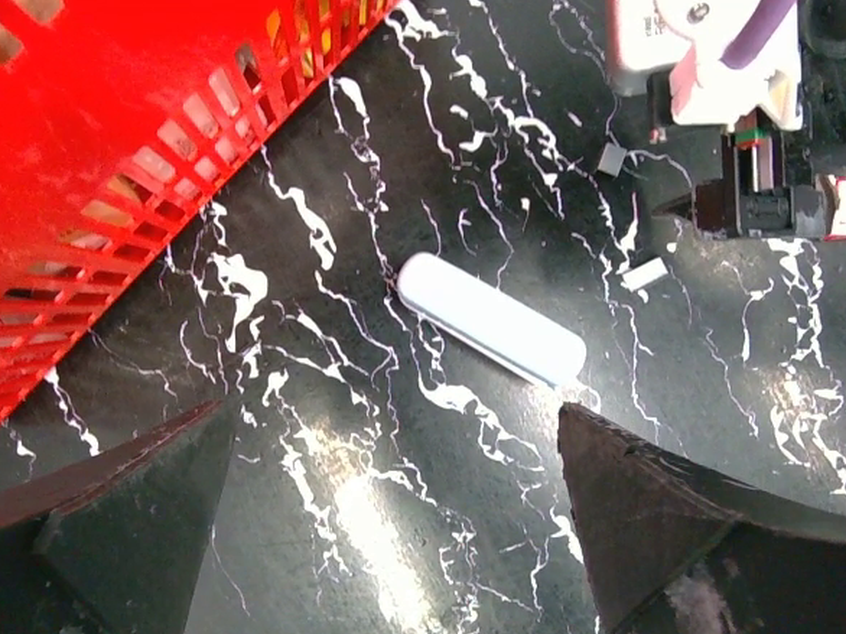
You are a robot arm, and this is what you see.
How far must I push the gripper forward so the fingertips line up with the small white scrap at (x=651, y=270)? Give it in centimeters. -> ~16.4 centimeters
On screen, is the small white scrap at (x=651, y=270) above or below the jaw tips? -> above
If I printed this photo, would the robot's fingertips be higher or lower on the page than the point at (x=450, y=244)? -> lower
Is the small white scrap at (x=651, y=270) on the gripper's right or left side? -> right
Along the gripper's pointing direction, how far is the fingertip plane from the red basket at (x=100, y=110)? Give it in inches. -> ~3.8 inches
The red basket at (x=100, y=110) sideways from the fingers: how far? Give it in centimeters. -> left 9.9 centimeters
